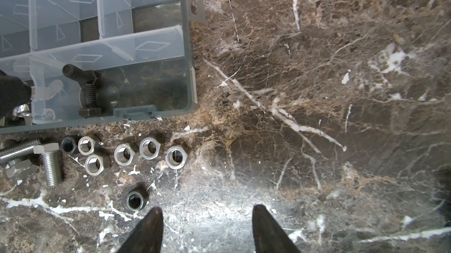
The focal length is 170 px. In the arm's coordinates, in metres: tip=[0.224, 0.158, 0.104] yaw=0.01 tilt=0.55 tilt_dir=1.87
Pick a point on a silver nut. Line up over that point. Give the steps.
Silver nut: at (125, 151)
Where the gripper would land: (221, 172)
Error right in the picture: about -0.116 m
Error up in the picture: about 0.020 m
Picture right, in the arm's axes = (cos(yaw), sin(yaw)) = (cos(0.01), sin(0.01)) = (1.000, 0.010)
Picture up, in the arm's axes = (-sin(yaw), cos(yaw)) = (-0.010, 1.000)
Move = error right * picture right + error up * picture up = -0.116 * (1.000, 0.010) + 0.020 * (-0.010, 1.000) = (-0.116, 0.019) m
New position = tip + move = (0.224, 0.158) + (-0.116, 0.019) = (0.108, 0.177) m
Distance to move = sqrt((-0.116)^2 + 0.019^2) = 0.118 m
Lined up to begin with (within 0.02 m)? 0.118 >= 0.02, so no
